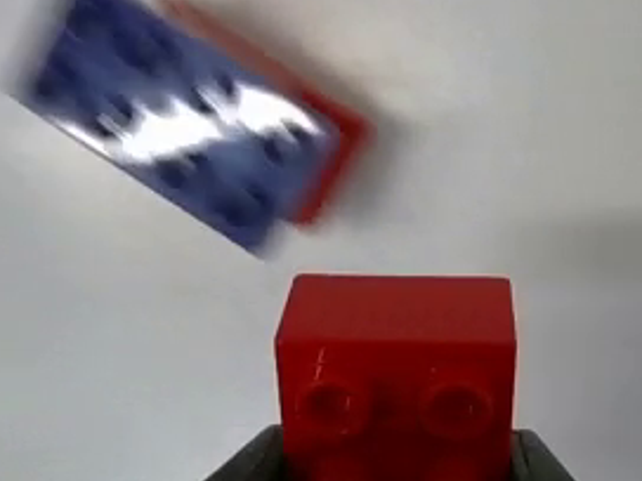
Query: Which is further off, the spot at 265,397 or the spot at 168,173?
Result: spot at 265,397
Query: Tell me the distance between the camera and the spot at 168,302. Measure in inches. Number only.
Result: 10
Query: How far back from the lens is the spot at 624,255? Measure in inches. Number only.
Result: 9
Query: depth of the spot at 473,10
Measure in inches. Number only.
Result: 9
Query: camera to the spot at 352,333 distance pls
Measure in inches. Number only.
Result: 5
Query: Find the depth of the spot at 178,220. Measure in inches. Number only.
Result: 10
